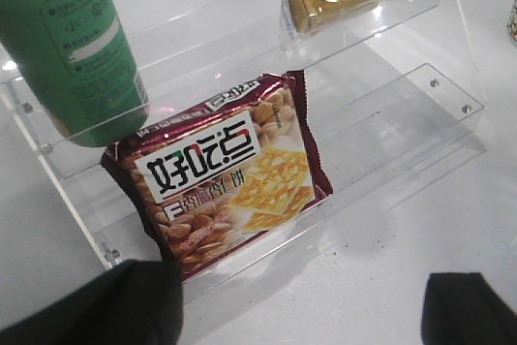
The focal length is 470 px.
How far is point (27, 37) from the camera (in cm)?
25.6
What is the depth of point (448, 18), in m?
0.579
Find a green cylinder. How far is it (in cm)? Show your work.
Pixel: (73, 51)
Edges: (22, 74), (124, 35)
Apparent size = sqrt((124 - 22)**2 + (74 - 35)**2) = 109 px
True size ~ 6.3 cm
Distance = focal length * true size / apparent size = 470 * 6.3 / 109 = 27.2 cm
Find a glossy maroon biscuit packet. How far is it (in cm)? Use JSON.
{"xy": [218, 168], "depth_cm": 32.4}
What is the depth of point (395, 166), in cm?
44.8
